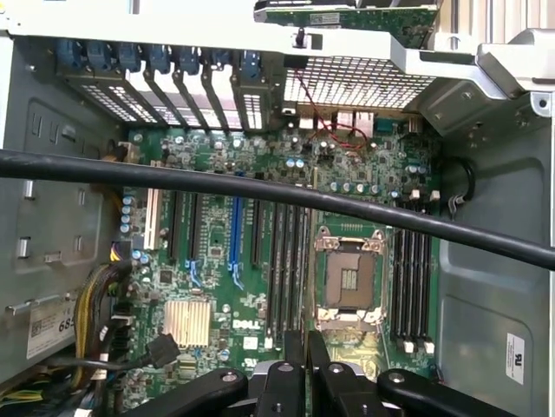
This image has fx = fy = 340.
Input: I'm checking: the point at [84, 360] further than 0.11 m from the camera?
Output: yep
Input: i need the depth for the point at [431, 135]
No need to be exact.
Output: 36 cm
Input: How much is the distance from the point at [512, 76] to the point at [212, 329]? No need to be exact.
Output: 32 cm
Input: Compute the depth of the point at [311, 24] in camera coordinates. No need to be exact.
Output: 31 cm
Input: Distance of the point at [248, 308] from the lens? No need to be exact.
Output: 34 cm
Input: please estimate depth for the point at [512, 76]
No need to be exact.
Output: 21 cm
